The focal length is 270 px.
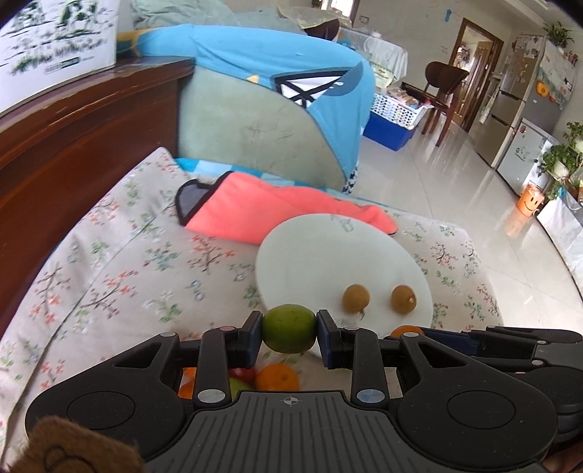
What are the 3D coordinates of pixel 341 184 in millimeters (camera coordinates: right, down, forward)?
(88, -121, 468)

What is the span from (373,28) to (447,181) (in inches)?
135.43

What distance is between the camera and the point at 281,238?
0.31 metres

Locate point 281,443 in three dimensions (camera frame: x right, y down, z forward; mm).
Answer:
(-2, 40, 46)

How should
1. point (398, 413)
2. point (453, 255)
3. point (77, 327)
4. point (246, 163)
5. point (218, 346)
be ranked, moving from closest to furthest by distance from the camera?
point (398, 413) < point (218, 346) < point (77, 327) < point (453, 255) < point (246, 163)

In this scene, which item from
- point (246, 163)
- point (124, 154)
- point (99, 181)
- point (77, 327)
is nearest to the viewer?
point (77, 327)

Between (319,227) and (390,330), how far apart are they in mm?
151

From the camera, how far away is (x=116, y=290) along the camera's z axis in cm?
23.0

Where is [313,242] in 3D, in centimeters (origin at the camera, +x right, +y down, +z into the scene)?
(2.6, -1.2, 32.3)

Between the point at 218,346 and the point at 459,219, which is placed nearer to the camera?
the point at 218,346

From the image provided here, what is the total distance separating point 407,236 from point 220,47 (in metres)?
0.42

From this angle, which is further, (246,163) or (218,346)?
(246,163)

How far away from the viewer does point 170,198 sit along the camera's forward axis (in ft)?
1.15

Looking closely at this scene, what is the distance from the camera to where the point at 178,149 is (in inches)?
17.92

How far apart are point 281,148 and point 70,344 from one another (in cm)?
40.4

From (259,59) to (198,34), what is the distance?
0.12 metres

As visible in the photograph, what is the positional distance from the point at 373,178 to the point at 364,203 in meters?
0.94

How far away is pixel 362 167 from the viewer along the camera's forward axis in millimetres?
1328

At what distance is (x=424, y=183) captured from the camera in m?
1.39

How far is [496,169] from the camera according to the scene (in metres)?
2.29

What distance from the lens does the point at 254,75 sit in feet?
1.14

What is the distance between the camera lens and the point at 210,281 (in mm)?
263
